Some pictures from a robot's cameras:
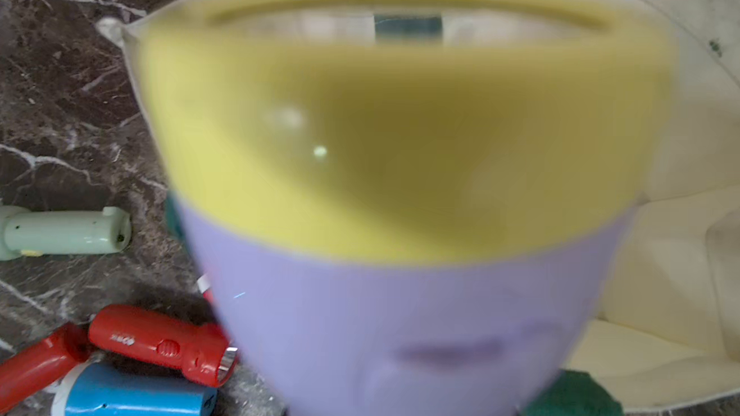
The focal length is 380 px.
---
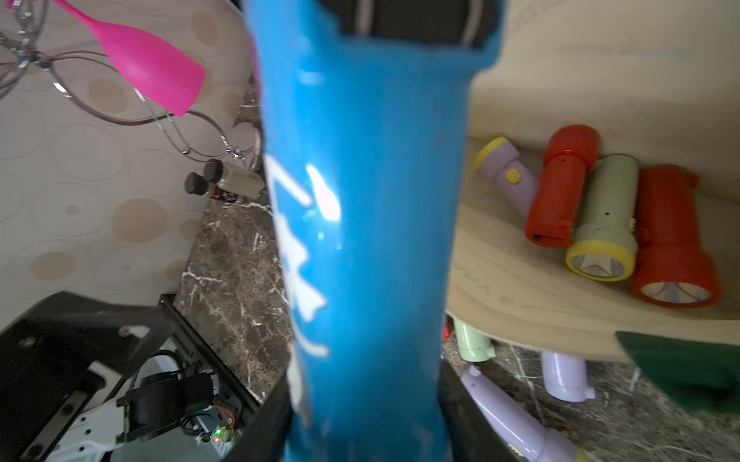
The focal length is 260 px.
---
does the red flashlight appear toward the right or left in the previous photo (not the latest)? Left.
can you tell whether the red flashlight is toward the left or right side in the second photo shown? Right.
